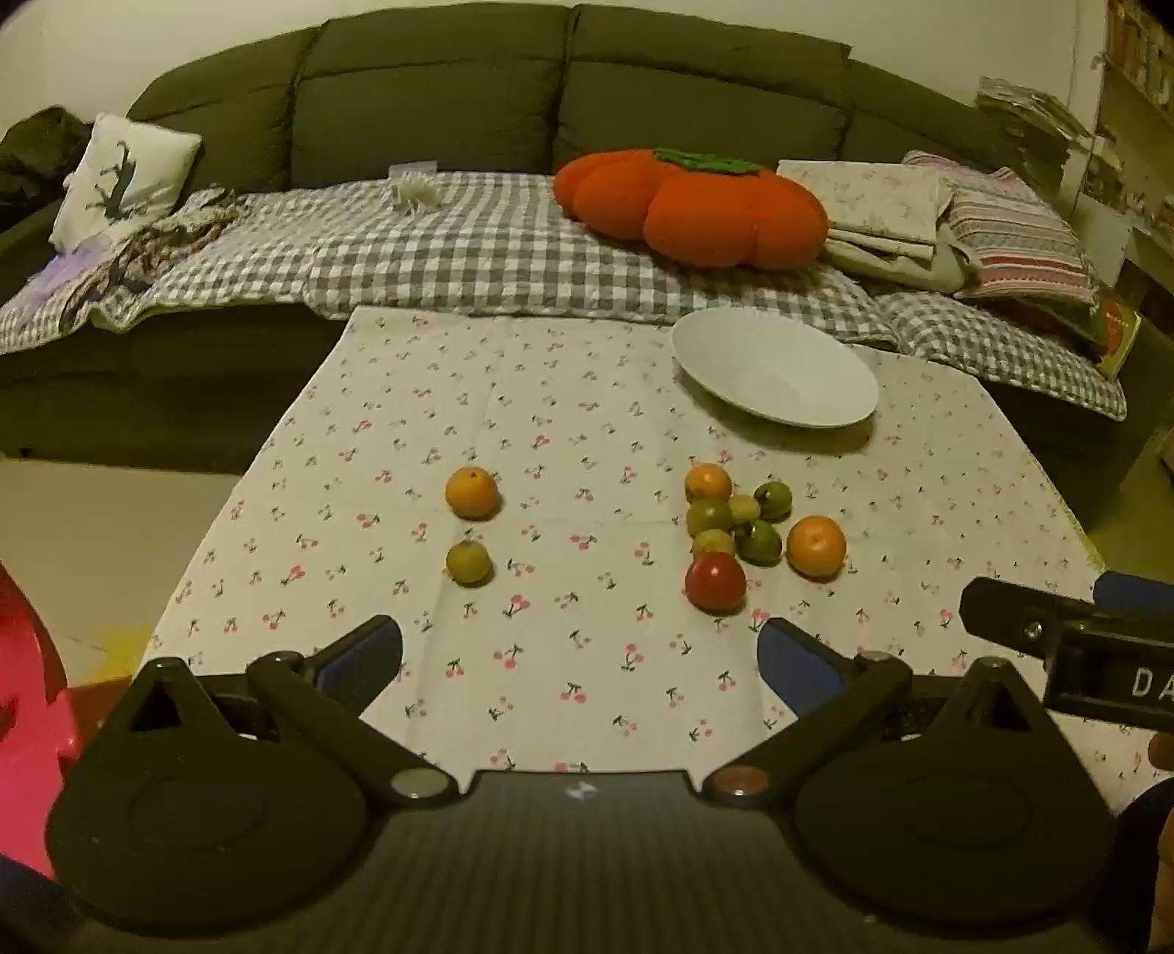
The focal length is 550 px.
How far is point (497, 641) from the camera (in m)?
0.303
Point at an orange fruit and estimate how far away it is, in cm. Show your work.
Location: (470, 492)
Endpoints: (459, 469), (483, 517)
Size in the image = sqrt((483 - 459)**2 + (517 - 469)**2) = 54 px
Real size ~ 3.7 cm
Distance from the camera = focal length * real size / size in the image = 550 * 3.7 / 54 = 37.7 cm
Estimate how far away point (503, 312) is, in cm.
57.3
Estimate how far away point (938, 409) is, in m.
0.525
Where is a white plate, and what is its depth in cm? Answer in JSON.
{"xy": [764, 362], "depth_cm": 54.0}
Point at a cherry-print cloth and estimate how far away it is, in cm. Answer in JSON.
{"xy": [580, 660], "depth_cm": 29.8}
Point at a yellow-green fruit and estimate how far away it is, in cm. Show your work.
Location: (467, 561)
Endpoints: (459, 542), (477, 584)
Size in the image = sqrt((477 - 459)**2 + (584 - 542)**2) = 46 px
Real size ~ 2.8 cm
Distance from the camera = focal length * real size / size in the image = 550 * 2.8 / 46 = 33.5 cm
